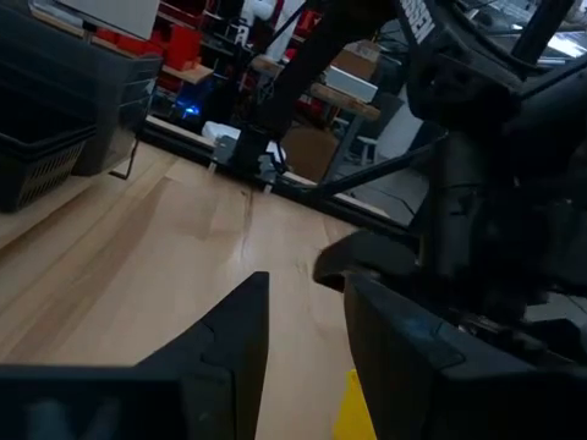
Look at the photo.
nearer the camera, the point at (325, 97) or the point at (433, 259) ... point at (433, 259)
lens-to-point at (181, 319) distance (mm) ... 336
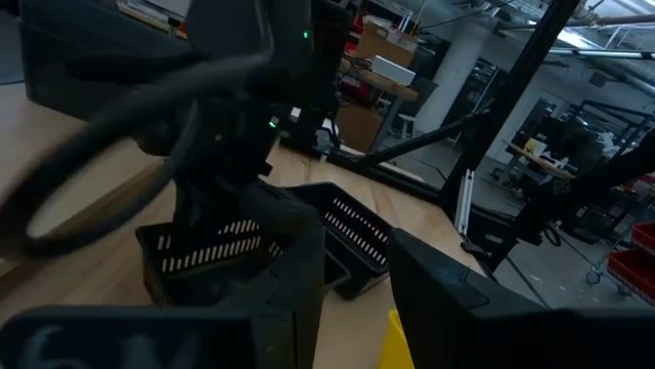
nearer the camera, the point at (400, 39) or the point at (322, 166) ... point at (322, 166)
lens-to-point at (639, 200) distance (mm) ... 3380
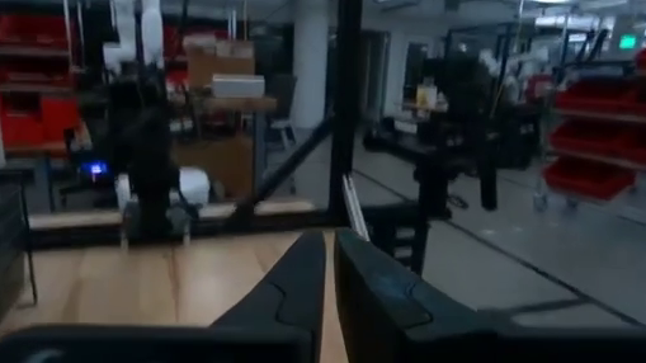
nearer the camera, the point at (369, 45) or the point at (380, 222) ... point at (380, 222)
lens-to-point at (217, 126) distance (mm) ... 2616
